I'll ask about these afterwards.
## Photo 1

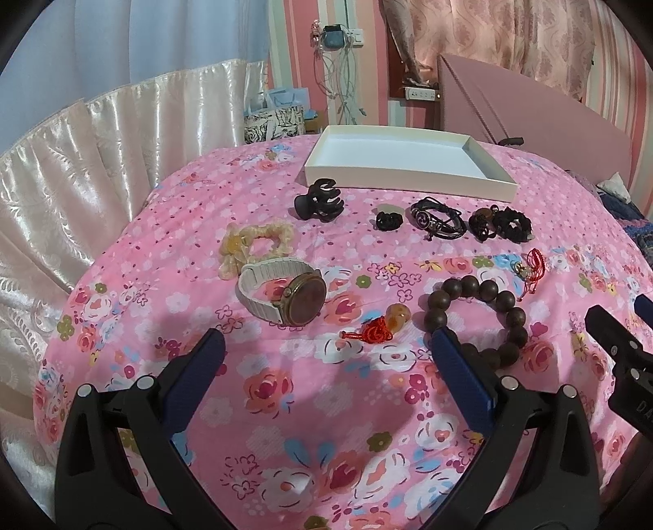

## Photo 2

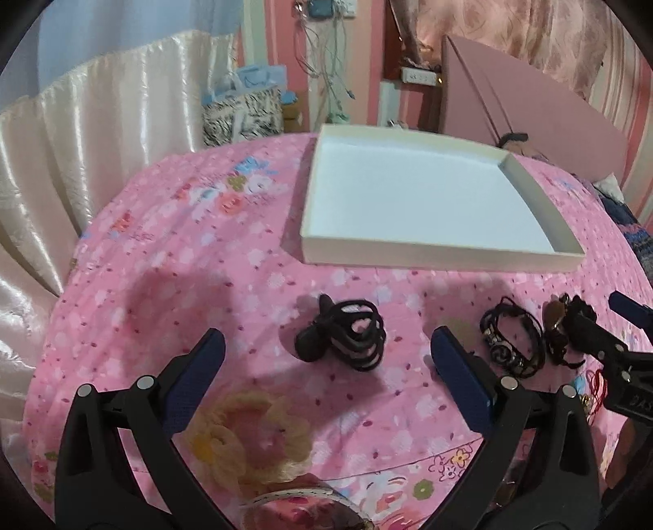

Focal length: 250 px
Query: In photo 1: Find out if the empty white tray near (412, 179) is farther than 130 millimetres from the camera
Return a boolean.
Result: True
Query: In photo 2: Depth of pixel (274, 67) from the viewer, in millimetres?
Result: About 714 millimetres
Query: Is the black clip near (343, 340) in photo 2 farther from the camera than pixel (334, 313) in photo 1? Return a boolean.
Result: False
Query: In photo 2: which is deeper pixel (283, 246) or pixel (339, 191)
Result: Pixel (339, 191)
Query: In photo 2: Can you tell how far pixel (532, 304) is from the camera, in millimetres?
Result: About 178 millimetres
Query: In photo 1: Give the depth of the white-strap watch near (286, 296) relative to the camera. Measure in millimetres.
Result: About 176 millimetres
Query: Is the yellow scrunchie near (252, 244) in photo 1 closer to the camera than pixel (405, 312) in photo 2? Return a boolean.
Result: False
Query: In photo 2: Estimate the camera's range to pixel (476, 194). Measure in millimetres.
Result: About 283 millimetres
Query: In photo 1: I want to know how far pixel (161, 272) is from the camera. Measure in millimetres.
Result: About 230 millimetres
